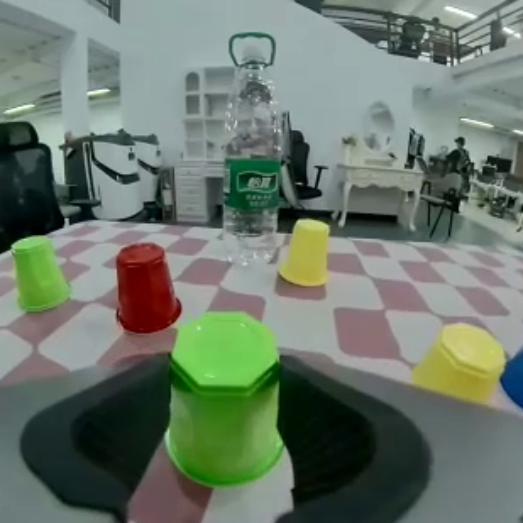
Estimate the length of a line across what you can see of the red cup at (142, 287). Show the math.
Real size ≈ 5.6 cm
Endpoints: (118, 288), (174, 286)
Size in the image = √((174 − 118)² + (288 − 286)²) = 56 px
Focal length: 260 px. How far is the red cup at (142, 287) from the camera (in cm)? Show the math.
Depth = focal length × real size ÷ size in the image = 260 × 5.6 ÷ 56 = 26.0 cm
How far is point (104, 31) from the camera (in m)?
2.648
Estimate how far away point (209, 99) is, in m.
3.021
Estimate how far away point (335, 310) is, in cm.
28.7
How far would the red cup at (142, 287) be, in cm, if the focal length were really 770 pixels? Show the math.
Depth = focal length × real size ÷ size in the image = 770 × 5.6 ÷ 56 = 77.0 cm
